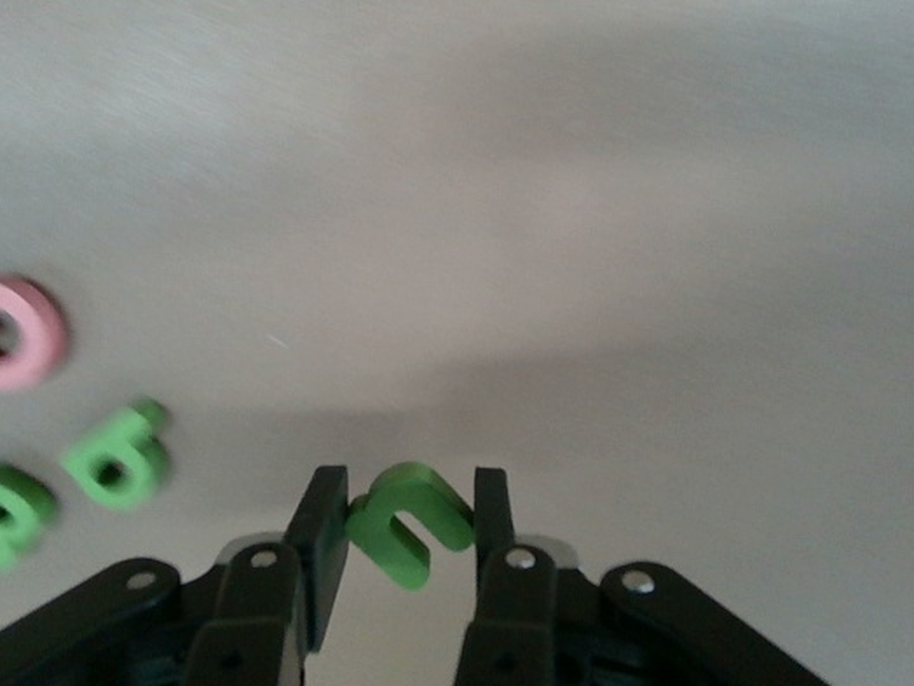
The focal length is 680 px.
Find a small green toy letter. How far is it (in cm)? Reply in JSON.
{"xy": [407, 486], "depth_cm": 15.0}
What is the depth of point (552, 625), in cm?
9.5
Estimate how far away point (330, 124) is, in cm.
18.1
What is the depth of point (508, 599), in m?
0.104
